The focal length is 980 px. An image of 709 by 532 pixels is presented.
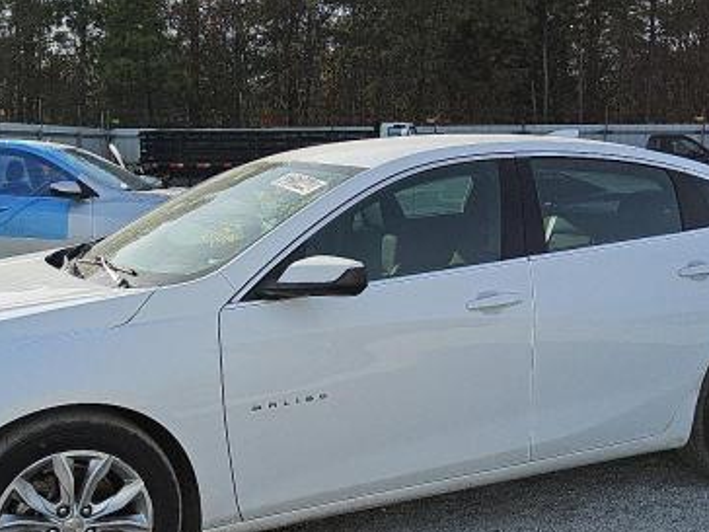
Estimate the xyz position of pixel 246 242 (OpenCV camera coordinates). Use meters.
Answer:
(-0.39, -0.08, 3.51)

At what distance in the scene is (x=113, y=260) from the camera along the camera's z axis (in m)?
3.86

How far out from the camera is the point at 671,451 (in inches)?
189

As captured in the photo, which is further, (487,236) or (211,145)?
(211,145)

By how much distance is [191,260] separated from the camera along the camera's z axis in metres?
3.57

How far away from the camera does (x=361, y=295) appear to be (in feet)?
11.4

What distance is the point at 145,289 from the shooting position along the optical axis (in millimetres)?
3310

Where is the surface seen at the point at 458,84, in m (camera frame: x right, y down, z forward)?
(4.53, -7.90, 43.81)

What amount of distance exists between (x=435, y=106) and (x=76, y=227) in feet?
119

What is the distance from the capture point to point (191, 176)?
84.3ft

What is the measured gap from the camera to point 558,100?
151 feet

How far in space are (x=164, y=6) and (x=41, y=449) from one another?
42.9m

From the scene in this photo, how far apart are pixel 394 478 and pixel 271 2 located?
43.4m

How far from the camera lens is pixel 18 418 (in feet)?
9.49

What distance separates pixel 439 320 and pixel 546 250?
622 millimetres

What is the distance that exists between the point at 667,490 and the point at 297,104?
44.7 meters

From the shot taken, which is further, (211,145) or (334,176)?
(211,145)

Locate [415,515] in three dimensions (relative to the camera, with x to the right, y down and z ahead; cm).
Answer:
(26, 105, 406)

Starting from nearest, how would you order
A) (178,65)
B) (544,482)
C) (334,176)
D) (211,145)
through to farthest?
(334,176) → (544,482) → (211,145) → (178,65)

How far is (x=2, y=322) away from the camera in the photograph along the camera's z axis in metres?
3.06

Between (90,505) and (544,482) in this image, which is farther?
(544,482)

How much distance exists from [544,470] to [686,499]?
0.77 m

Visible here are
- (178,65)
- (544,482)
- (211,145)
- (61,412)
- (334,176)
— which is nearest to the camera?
(61,412)
